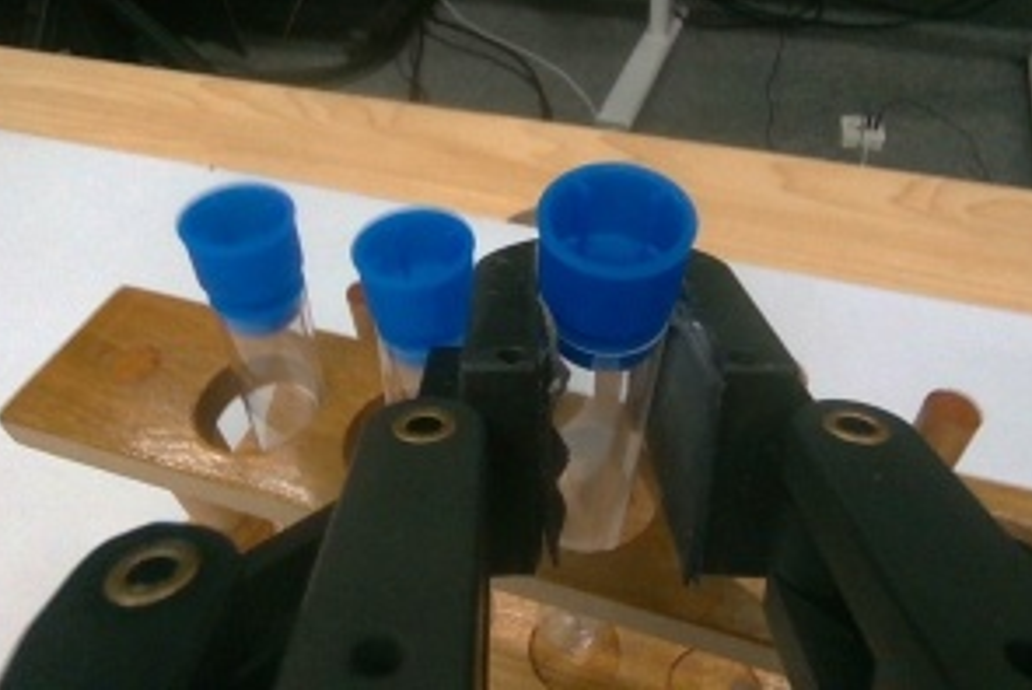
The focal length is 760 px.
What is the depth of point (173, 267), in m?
0.29
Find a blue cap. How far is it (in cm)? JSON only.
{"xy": [617, 215], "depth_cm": 7.4}
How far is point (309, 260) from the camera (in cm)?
28.6
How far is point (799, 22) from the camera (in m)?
1.66
